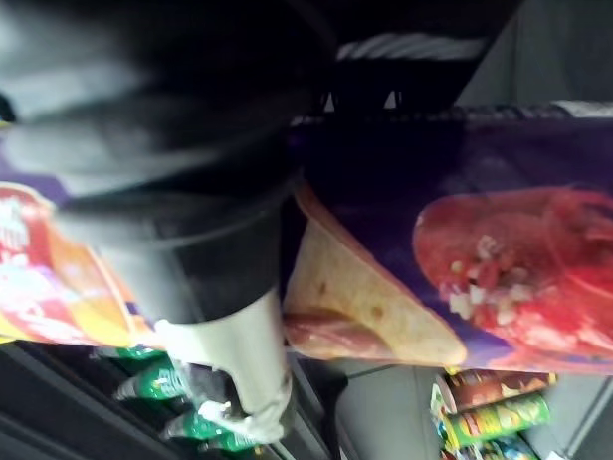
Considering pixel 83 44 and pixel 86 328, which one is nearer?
pixel 83 44

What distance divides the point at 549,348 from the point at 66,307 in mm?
131

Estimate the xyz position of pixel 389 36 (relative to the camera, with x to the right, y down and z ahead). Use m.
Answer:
(0.021, -0.049, 0.078)

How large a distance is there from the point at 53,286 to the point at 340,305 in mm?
81

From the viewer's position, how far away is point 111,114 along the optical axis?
0.143 ft

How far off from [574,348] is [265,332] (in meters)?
0.074

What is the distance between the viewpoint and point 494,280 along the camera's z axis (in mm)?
70

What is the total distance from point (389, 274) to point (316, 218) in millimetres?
23

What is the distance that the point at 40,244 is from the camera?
7.9 centimetres

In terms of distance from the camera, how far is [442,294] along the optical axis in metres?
0.073

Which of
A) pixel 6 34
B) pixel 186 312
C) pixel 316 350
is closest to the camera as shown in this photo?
pixel 6 34

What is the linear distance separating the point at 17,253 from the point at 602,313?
147mm

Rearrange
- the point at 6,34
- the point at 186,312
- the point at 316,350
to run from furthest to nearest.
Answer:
1. the point at 316,350
2. the point at 186,312
3. the point at 6,34

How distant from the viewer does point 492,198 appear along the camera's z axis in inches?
2.77

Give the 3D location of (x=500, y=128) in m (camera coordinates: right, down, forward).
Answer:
(0.046, -0.024, 0.073)

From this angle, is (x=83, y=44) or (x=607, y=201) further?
(x=607, y=201)

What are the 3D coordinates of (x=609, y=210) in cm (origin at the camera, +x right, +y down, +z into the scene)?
(6.5, -0.4, 6.5)

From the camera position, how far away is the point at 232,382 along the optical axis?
0.225 feet

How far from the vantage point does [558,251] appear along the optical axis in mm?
67

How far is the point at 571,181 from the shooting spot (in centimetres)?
6.8

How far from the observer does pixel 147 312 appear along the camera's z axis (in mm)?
63

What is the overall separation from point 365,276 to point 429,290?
0.015 metres
